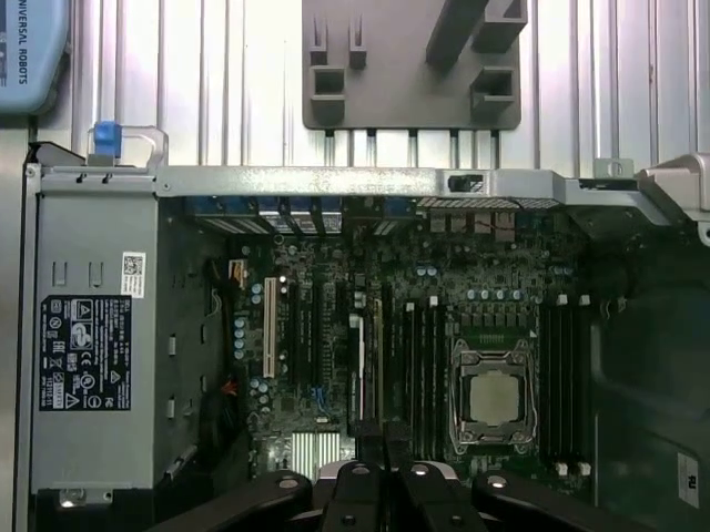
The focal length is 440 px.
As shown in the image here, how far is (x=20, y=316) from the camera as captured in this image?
0.238 meters

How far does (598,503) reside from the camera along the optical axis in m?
0.388

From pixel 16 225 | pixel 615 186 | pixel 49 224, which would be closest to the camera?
pixel 49 224

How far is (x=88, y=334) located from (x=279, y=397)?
0.185 m

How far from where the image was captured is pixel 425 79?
41.4 cm

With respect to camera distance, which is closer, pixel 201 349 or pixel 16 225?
pixel 201 349

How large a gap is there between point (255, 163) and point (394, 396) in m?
0.250

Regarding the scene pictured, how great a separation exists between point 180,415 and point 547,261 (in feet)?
1.080

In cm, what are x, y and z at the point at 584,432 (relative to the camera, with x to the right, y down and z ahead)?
(20.9, 14.5, 39.4)

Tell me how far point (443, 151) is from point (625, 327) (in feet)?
0.721

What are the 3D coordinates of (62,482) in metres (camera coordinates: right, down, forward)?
(-0.160, 0.116, 0.240)

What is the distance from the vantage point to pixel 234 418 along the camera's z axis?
359 millimetres

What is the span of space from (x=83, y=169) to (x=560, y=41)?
433mm

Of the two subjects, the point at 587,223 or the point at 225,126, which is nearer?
the point at 587,223

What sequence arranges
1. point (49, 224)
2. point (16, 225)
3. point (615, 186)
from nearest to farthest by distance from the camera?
1. point (49, 224)
2. point (615, 186)
3. point (16, 225)

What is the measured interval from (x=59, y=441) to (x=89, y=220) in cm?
12.4

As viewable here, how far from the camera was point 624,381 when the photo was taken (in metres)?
0.355

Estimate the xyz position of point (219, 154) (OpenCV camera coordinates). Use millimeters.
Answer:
(-126, -111, 413)

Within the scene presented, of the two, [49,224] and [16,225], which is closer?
[49,224]

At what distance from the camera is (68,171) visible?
0.242 m

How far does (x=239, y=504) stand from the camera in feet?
0.315

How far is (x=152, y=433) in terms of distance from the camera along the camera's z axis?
0.799 feet

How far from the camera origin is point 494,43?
0.403 metres
